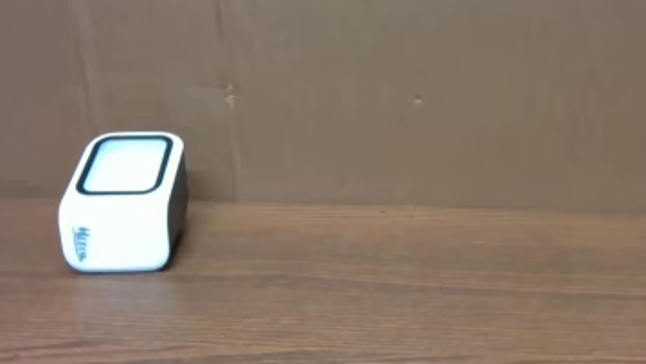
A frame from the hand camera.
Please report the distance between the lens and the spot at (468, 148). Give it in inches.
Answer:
Roughly 24.0 inches
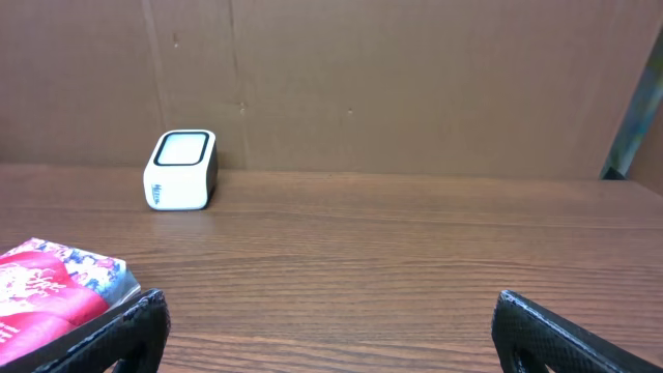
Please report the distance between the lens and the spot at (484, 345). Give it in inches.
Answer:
Roughly 11.7 inches
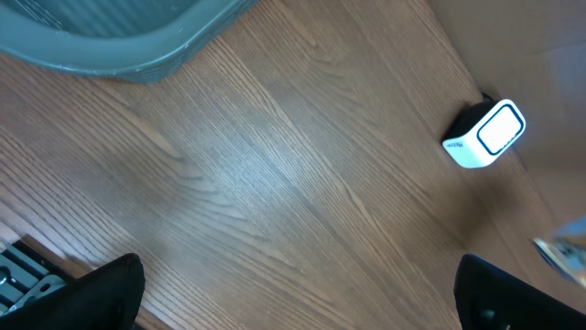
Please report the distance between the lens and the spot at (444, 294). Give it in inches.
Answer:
Roughly 24.5 inches
